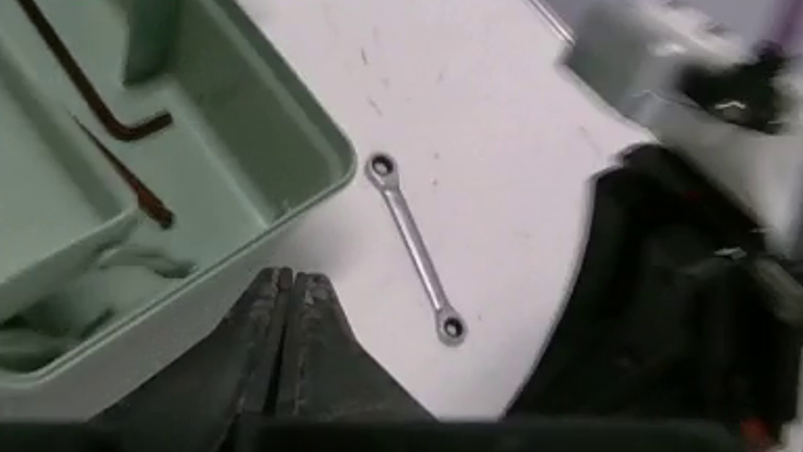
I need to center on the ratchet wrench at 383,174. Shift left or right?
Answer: Right.
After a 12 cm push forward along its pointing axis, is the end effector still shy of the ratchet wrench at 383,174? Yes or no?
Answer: Yes.
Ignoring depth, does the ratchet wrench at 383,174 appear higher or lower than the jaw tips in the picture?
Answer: Higher.
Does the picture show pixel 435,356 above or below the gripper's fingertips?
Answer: Below.
